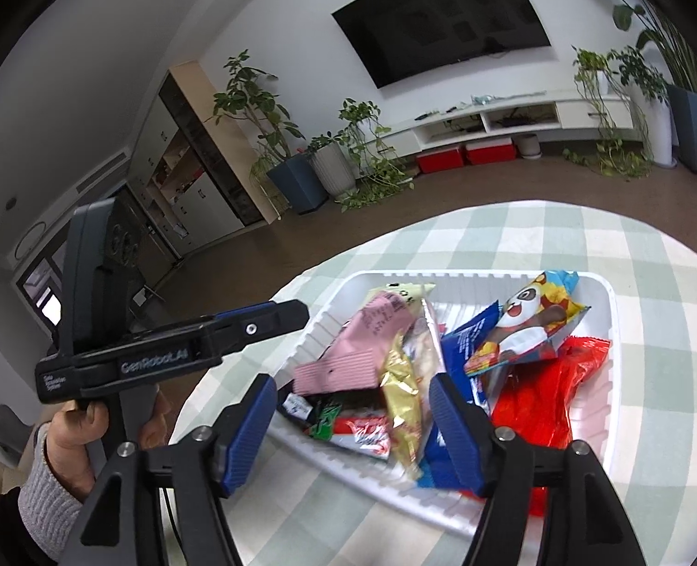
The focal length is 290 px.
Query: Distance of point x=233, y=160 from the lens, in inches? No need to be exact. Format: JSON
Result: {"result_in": 106}
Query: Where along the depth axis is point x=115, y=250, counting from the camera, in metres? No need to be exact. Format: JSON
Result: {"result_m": 0.11}
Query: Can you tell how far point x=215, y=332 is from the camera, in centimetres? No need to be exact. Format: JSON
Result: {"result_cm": 12}
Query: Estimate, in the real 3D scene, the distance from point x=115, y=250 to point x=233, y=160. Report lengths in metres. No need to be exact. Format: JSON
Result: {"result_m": 3.12}
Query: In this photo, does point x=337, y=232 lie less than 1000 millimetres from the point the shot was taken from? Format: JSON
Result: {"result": false}
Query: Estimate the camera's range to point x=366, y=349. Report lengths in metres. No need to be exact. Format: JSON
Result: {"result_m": 0.18}
